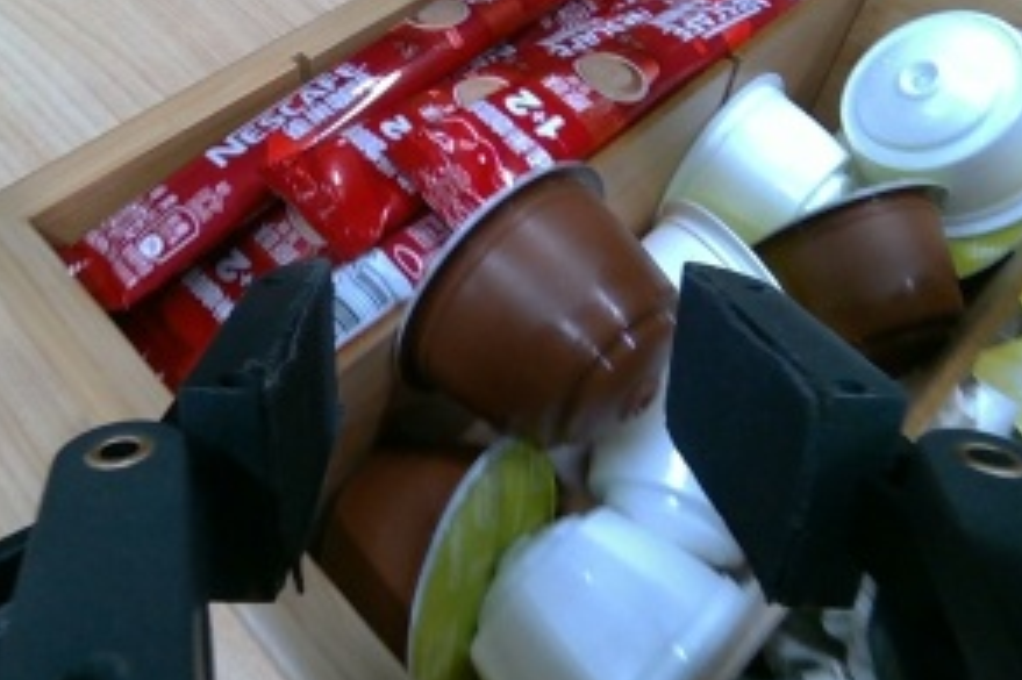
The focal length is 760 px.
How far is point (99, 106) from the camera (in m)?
0.278
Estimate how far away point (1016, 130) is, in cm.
15.8
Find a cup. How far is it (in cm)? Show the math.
Position in the image: (538, 322)
Endpoints: (494, 423), (605, 210)
Apparent span = √((605 - 494)² + (423 - 210)²) = 240 px
True span ≈ 4.1 cm
Depth = focal length × true span / apparent span = 760 × 4.1 / 240 = 13.0 cm
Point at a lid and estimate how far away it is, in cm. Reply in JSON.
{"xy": [940, 85], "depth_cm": 16.2}
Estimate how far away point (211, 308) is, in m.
0.165
